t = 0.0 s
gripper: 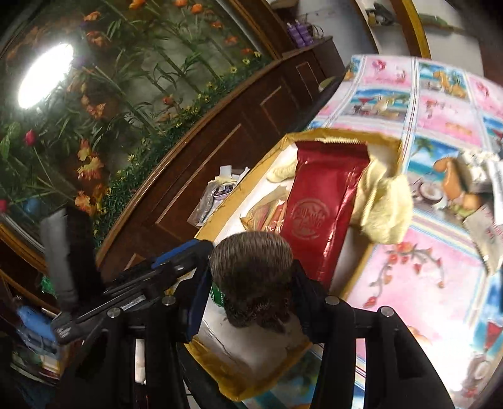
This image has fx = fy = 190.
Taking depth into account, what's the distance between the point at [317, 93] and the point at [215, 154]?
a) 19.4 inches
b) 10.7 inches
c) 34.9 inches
c
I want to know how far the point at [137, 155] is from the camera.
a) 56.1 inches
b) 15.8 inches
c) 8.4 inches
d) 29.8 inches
d
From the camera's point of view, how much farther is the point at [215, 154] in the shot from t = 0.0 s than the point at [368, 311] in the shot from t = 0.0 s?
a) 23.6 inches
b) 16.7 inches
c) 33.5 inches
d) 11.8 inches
c
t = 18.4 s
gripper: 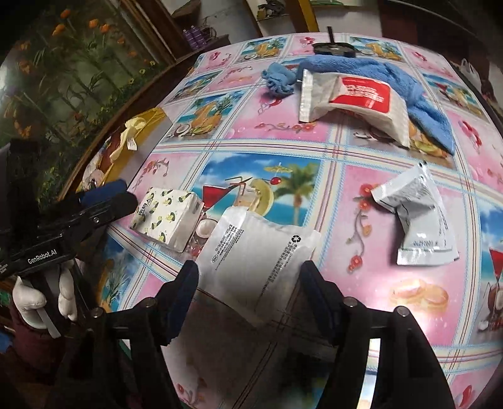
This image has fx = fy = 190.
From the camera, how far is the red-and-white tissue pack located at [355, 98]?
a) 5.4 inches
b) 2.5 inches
a
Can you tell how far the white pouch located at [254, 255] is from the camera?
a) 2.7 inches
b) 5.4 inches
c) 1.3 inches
b
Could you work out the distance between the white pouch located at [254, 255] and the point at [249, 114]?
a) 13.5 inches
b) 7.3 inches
b
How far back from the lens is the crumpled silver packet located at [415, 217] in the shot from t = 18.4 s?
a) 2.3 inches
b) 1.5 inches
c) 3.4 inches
c
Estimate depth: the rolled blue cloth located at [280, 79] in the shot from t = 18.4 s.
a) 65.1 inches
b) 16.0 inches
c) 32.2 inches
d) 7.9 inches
d
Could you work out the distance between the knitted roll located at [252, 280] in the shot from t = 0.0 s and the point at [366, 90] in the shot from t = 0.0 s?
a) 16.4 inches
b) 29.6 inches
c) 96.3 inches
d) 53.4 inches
a
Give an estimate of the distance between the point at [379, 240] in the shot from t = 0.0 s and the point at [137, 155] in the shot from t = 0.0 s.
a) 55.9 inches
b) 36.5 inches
b
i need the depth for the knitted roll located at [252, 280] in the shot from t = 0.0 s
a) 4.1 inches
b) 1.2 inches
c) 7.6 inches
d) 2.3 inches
a
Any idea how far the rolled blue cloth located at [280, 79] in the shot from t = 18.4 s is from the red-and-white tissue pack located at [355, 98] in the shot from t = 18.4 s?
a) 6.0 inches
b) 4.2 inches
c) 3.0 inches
b
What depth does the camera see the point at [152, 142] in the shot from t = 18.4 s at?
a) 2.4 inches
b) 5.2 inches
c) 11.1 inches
c
